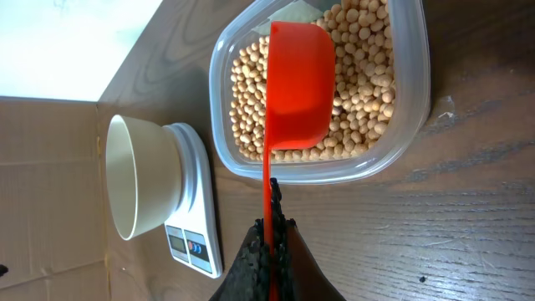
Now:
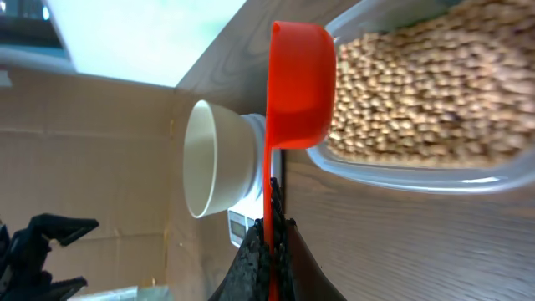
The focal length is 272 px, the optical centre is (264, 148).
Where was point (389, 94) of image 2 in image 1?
hidden
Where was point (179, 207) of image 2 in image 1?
[117, 230]
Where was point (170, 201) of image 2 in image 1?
[107, 224]
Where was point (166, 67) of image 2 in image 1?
[83, 80]
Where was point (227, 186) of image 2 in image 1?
[157, 200]
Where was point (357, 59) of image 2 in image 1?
[256, 63]
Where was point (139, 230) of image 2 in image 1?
[73, 263]
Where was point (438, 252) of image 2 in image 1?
[349, 234]
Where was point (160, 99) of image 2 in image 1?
[81, 115]
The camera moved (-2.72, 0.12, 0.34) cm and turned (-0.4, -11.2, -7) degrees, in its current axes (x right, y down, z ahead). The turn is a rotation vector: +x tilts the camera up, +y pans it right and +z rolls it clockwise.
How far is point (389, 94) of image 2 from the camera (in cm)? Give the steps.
Match in image 1: hidden, so can't triangulate
Depth by eye ≈ 18.2 cm
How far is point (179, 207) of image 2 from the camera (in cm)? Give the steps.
Match in image 1: (117, 230)
Lens distortion: small
With the camera's turn undone = (117, 230) rotated by (0.4, 11.2, 7) degrees = (172, 207)
Parallax in x = 172 − 179 = -7 px, too small to triangulate
Depth by eye ≈ 93.7 cm
